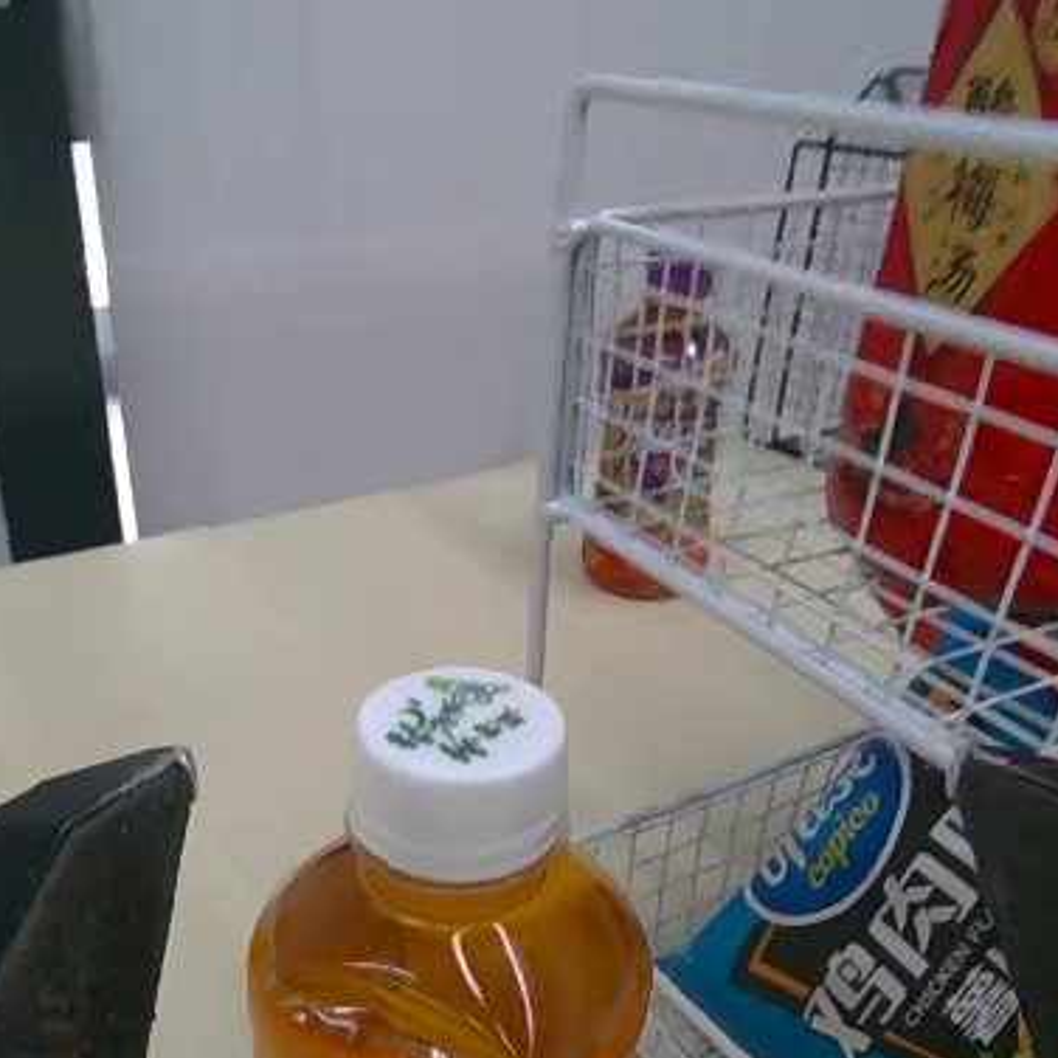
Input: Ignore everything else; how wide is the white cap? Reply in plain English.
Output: Something like 2.9cm.
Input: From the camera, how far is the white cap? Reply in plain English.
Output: 14.6cm.
